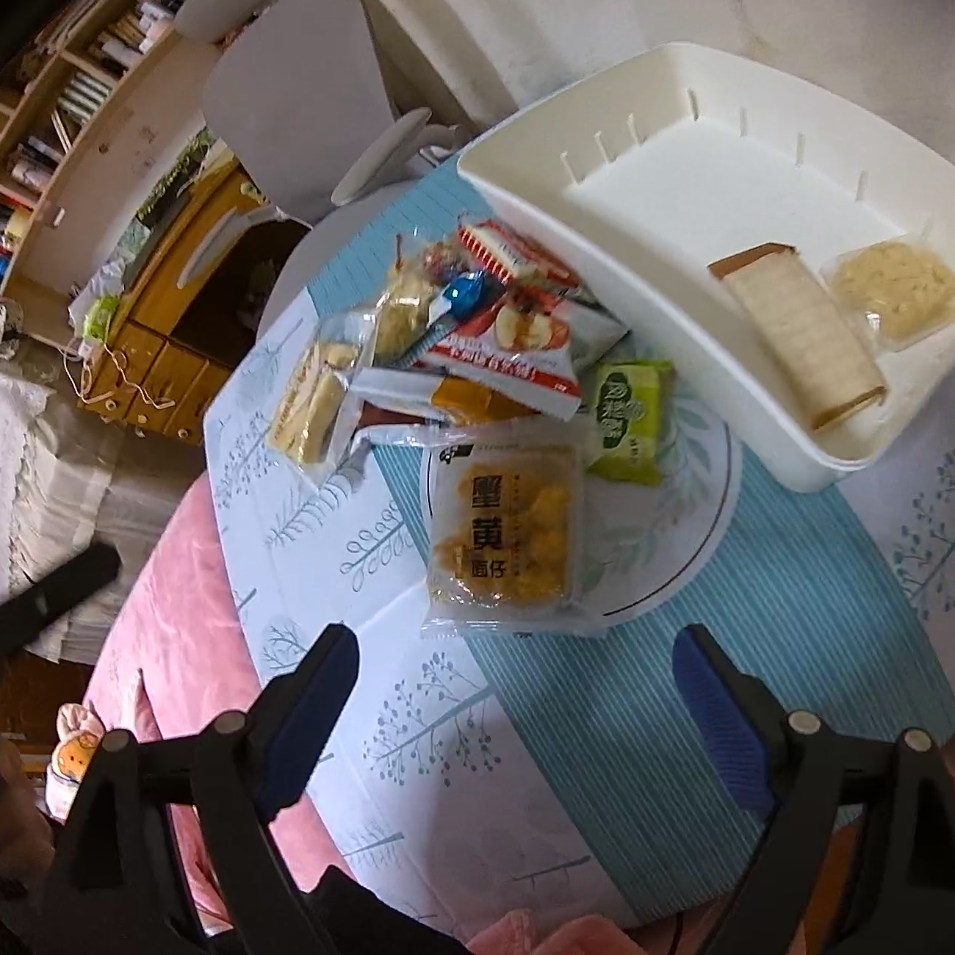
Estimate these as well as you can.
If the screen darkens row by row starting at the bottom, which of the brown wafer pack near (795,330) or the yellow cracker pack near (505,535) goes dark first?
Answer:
the yellow cracker pack
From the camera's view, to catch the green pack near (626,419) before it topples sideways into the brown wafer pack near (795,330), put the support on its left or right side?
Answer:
right
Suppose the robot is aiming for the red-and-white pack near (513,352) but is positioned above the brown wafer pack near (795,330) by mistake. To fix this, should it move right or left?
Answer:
left
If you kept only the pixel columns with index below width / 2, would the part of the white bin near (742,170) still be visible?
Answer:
no
